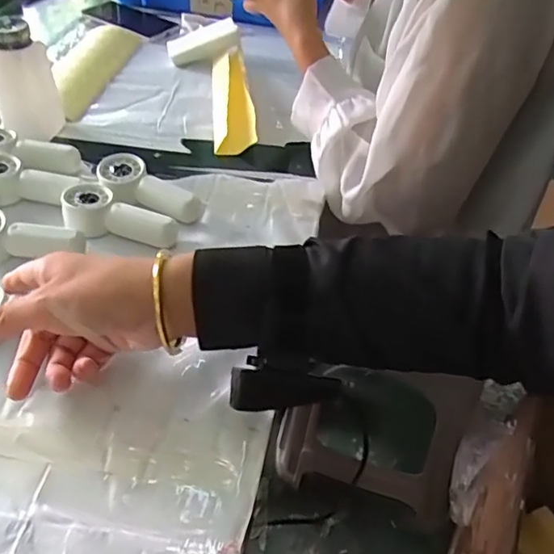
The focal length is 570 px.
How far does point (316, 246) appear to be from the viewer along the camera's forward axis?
0.359 meters

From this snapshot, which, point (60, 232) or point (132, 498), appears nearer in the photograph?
point (132, 498)

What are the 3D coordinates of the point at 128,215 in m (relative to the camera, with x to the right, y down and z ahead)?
(-0.137, -0.057, 0.526)

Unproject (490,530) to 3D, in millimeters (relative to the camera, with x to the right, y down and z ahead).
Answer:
(279, 332, 742)

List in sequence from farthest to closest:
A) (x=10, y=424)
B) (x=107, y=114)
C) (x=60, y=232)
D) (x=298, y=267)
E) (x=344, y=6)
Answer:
(x=344, y=6) → (x=107, y=114) → (x=60, y=232) → (x=10, y=424) → (x=298, y=267)

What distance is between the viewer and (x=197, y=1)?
0.952 m

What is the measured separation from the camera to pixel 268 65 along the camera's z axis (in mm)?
822

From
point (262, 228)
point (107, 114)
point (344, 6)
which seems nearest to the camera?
point (262, 228)

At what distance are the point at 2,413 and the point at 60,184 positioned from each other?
25.5cm

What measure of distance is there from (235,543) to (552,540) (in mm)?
758

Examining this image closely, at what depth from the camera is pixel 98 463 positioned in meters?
0.375

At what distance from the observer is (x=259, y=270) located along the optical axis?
1.127 ft

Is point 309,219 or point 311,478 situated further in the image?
point 311,478

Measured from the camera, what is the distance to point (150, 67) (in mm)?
825

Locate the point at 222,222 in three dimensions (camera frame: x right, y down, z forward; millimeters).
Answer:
(-54, -54, 565)

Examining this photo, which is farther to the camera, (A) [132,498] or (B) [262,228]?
(B) [262,228]

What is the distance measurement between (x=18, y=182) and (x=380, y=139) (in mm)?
353

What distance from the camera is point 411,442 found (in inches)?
39.29

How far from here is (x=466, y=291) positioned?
13.37 inches

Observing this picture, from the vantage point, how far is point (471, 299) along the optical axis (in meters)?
0.337

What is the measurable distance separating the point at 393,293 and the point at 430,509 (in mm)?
822

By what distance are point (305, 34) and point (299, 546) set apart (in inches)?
34.96

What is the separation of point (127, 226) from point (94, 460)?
0.748 ft
